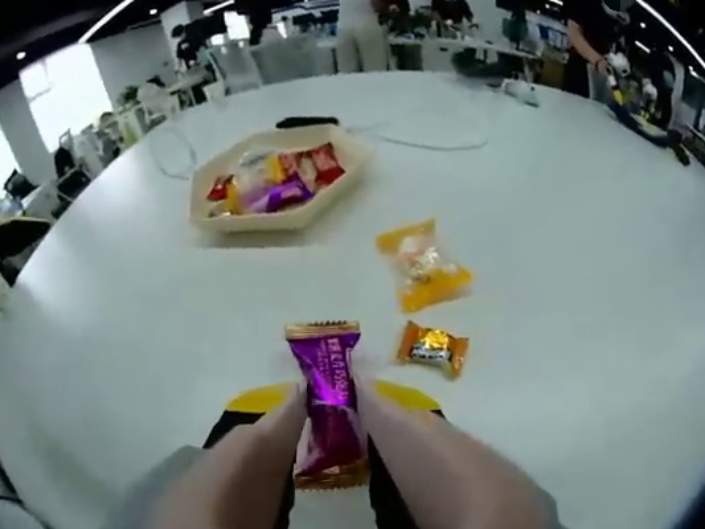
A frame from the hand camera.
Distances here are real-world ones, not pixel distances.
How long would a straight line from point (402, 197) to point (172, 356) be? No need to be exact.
252 millimeters
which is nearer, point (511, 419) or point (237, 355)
point (511, 419)
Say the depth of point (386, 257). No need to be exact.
222 millimeters
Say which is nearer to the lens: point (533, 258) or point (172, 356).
point (172, 356)
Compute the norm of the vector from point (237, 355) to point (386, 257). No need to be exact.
135 millimeters
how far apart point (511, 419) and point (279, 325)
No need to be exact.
166 millimeters
